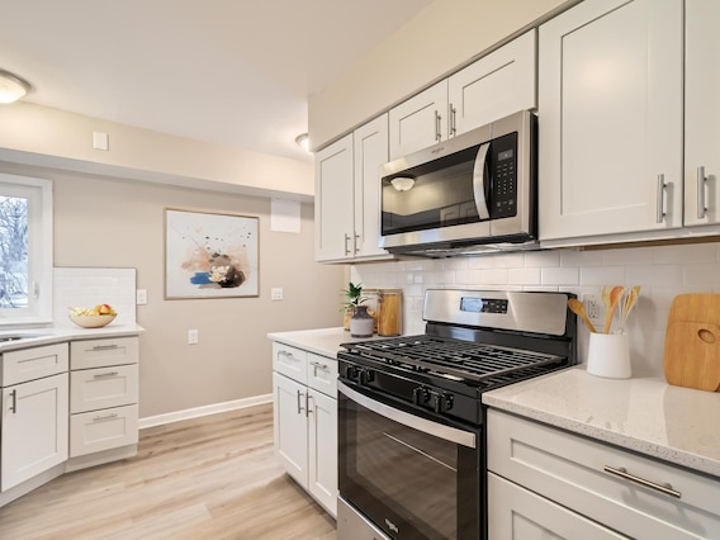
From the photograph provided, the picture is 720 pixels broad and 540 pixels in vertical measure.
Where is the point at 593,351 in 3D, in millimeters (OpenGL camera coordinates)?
(792, -277, -1258)

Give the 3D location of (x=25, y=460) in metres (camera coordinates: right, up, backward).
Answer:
(-1.88, -1.08, -2.05)

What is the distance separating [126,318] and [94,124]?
151 centimetres

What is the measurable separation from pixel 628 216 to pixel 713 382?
0.53 m

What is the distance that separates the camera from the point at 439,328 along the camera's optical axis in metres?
1.92

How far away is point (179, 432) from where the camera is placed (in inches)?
118

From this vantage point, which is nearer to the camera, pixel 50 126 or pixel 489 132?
pixel 489 132

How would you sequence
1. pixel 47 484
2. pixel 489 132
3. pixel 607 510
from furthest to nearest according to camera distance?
1. pixel 47 484
2. pixel 489 132
3. pixel 607 510

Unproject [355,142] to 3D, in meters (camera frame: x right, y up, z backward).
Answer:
(-0.03, 0.74, -2.15)

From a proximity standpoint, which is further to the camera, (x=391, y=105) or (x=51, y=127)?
(x=51, y=127)

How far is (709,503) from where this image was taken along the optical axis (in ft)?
2.30

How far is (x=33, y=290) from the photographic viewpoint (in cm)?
273

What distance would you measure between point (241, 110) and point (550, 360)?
2.48 metres

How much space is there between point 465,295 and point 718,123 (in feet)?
3.49

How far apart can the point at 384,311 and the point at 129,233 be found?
2333mm

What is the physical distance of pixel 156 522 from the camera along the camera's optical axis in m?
1.88

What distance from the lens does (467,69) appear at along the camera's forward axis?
60.7 inches

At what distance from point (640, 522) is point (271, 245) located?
3487 millimetres

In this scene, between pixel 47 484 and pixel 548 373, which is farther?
pixel 47 484

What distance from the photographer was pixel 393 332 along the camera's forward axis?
2187mm

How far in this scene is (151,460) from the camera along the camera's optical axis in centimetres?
254

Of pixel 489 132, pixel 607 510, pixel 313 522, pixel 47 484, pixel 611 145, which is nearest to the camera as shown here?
pixel 607 510

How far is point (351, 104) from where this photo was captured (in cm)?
214
